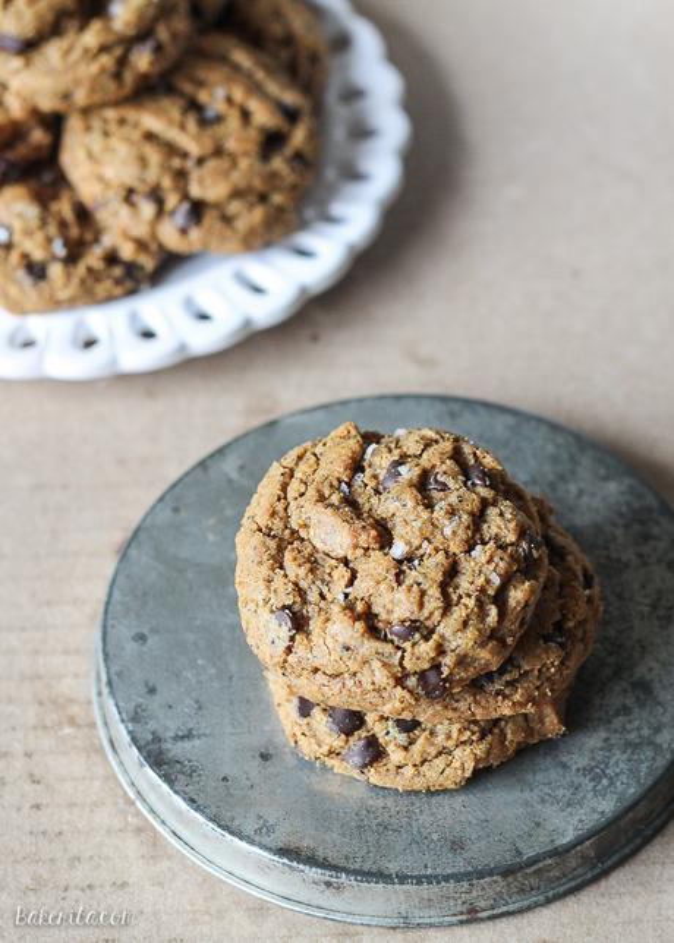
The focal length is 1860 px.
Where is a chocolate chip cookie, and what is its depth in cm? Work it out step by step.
Pixel: (389, 567)
Edges: (239, 596), (544, 541)
Size in pixels = sqrt((544 - 239)**2 + (596 - 541)**2) = 310 px
Physical size ~ 7.2 cm
Distance from the camera = focal length * physical size / size in pixels = 1860 * 7.2 / 310 = 43.2 cm
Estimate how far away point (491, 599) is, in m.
0.426
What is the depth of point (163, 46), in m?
0.560
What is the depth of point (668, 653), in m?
0.477
